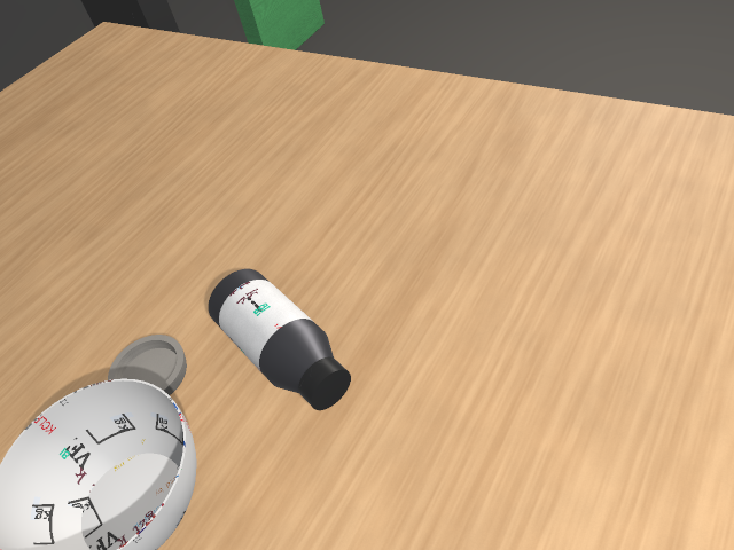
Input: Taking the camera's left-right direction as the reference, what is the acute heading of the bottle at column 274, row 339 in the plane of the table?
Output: 49°
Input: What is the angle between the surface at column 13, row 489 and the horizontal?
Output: 81°
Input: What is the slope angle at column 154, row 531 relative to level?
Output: 84°
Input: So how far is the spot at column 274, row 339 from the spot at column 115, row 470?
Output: 12.7 cm
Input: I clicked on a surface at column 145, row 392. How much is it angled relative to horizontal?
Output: 84°
